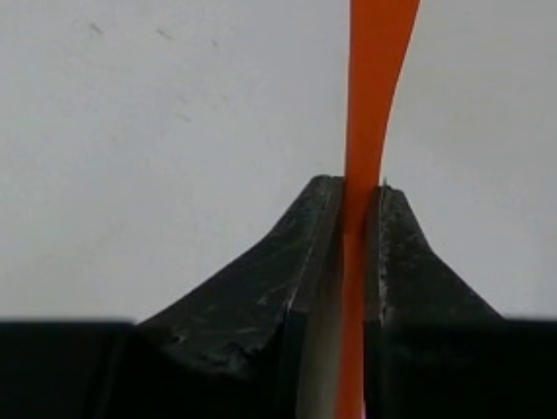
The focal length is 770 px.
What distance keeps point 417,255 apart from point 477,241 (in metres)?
0.306

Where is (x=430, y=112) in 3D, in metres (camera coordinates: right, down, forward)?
(0.092, -0.058, 0.454)

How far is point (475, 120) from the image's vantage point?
0.460 meters

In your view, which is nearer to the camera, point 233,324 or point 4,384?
point 4,384

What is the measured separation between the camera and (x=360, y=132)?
0.139m

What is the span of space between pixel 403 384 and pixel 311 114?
0.399 meters

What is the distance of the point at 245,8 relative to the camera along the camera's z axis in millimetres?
472

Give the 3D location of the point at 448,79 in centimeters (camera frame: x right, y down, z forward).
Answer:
(10.9, -8.3, 47.8)

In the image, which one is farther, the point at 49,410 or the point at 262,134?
the point at 262,134

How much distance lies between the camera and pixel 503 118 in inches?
18.35

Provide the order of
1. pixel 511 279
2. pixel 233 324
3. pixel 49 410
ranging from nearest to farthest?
1. pixel 49 410
2. pixel 233 324
3. pixel 511 279

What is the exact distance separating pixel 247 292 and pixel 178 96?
32.9cm

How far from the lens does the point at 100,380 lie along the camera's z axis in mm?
37

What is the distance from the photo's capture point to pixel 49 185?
14.23 inches

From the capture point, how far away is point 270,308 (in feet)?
0.293

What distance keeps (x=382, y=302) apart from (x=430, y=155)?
352 mm

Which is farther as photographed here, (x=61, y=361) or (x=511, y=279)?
(x=511, y=279)

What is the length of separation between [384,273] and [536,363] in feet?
0.216

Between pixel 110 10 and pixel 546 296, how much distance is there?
0.286 m

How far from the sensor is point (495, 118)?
1.522 feet

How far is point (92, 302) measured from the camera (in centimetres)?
33.2

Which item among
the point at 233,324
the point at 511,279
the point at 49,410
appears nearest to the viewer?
the point at 49,410

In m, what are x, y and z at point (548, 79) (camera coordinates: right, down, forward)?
(0.186, -0.089, 0.505)
